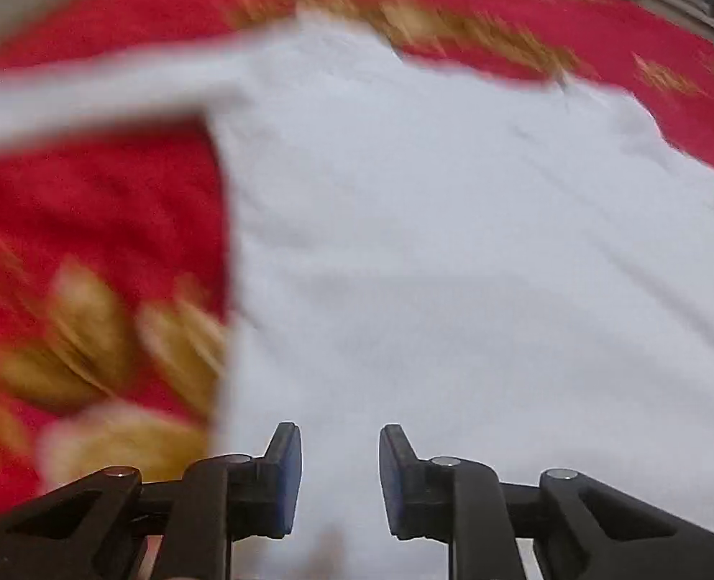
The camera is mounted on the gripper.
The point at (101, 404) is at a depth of 0.201 m.
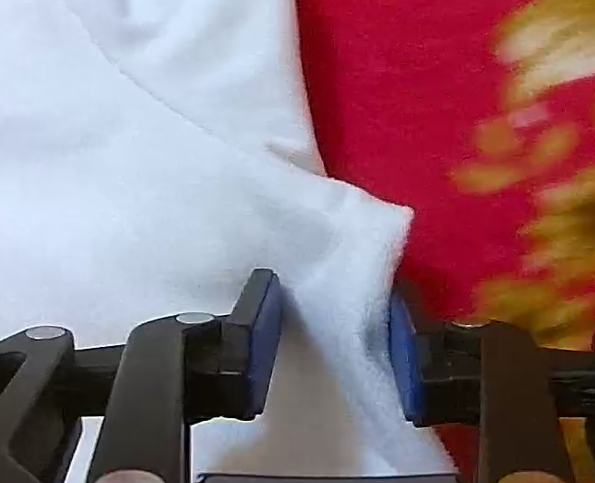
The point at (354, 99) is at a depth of 0.225 m.
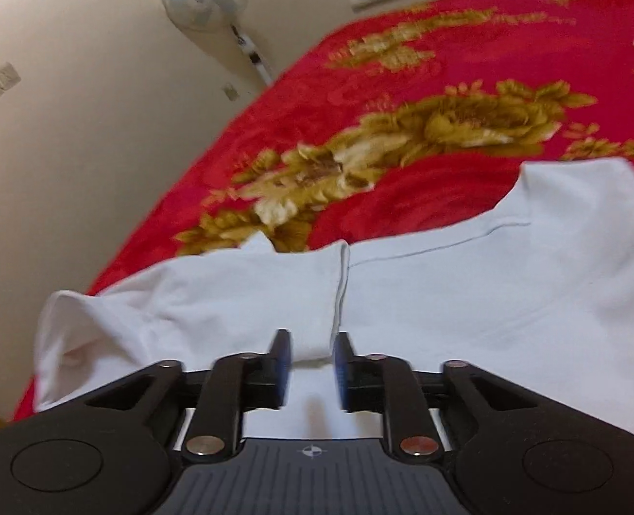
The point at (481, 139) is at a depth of 0.333 m.
